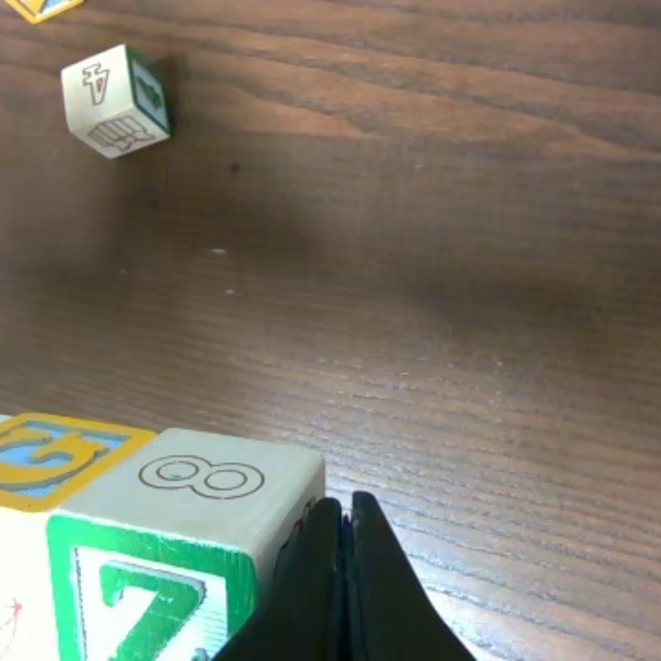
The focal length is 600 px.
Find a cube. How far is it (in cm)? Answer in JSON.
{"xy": [116, 101], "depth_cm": 22.8}
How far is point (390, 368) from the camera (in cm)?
21.6
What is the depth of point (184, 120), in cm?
25.4
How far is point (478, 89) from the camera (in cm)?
22.3
